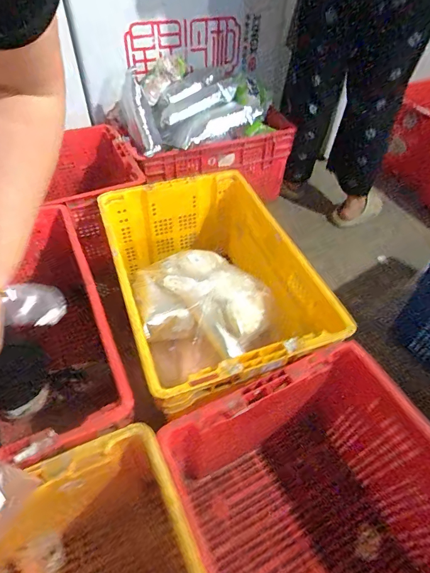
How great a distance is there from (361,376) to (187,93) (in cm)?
104.1

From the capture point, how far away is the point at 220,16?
1.217 metres

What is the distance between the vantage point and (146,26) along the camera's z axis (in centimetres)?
116.4

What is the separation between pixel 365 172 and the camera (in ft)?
4.023

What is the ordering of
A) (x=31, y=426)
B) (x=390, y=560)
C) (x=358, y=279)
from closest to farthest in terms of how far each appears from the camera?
(x=390, y=560), (x=31, y=426), (x=358, y=279)

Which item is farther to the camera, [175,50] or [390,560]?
[175,50]

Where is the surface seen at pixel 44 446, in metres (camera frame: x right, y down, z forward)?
(-0.247, 0.232, 0.508)

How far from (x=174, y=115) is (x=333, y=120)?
0.546 meters

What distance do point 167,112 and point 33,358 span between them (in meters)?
0.833

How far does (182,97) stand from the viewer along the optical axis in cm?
116.4

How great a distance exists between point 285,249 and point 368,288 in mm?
552

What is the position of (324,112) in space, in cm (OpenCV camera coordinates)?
(37.4, -59.5, 119.9)

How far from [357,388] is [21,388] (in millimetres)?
714

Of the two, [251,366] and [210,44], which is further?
[210,44]

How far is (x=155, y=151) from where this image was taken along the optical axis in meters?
1.047

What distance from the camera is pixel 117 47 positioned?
1.147 meters

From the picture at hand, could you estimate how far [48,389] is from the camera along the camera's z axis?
803mm

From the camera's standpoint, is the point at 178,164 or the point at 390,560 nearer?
the point at 390,560

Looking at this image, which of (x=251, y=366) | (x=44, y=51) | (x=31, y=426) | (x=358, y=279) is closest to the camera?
(x=44, y=51)

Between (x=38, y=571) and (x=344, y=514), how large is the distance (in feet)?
1.924

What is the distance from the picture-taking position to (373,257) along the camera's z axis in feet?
3.958

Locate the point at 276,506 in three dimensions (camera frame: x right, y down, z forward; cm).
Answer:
(13.0, 46.6, 74.1)

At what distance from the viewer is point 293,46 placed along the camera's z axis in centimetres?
119.4
